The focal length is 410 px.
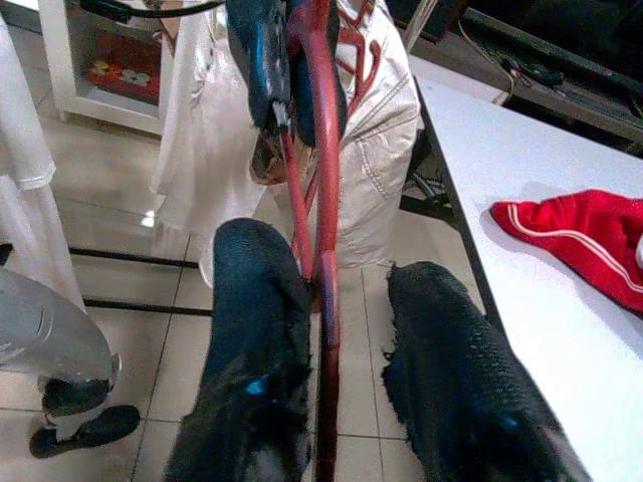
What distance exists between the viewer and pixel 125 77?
3.930 ft

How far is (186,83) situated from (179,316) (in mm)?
567

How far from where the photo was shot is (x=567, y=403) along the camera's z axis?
347mm

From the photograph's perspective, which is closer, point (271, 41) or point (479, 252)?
point (271, 41)

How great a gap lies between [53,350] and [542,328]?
20.35 inches

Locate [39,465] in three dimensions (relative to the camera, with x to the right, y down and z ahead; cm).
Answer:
(-49.3, 40.1, 73.1)

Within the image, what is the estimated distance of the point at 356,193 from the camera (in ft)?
1.98

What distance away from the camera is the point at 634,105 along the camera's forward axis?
1327 mm

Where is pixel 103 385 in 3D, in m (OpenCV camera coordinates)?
(-0.302, 0.206, 0.576)

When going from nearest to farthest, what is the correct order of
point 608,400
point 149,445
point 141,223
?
point 608,400 → point 149,445 → point 141,223

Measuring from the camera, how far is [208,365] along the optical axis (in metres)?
0.07

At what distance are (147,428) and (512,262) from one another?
0.76m

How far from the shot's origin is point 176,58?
0.58 meters

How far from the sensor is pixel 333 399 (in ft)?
0.27

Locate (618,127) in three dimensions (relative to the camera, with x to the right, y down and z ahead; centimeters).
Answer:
(90.1, -33.6, 122.4)

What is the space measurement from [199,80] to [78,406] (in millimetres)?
483

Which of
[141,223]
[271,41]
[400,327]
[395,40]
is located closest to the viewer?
[400,327]

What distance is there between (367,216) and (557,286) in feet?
0.93

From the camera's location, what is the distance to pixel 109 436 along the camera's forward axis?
29.33 inches

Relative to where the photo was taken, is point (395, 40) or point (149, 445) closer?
point (395, 40)

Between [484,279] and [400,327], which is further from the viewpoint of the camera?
[484,279]

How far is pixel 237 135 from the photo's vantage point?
0.57 m

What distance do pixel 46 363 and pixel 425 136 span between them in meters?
0.56
